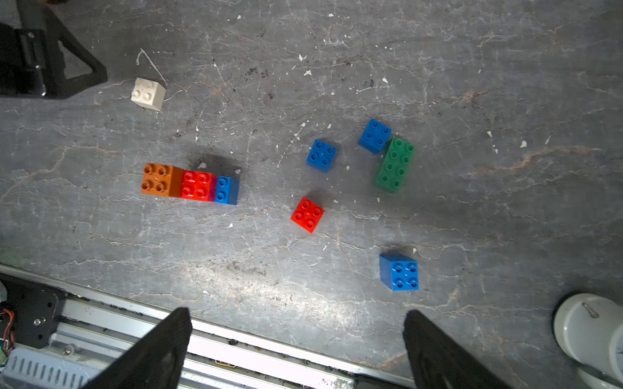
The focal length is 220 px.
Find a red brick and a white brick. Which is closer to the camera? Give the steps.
Red brick: pixel (307, 214), depth ~ 26.6 cm
White brick: pixel (149, 94), depth ~ 30.1 cm
Comparison: 26.6 < 30.1
Closer: red brick
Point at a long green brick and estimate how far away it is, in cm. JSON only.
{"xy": [394, 164], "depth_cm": 28.7}
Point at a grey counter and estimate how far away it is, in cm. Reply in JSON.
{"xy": [472, 84], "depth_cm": 31.1}
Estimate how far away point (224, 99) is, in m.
0.32
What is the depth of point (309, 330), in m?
0.29
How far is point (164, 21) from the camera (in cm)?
33.2
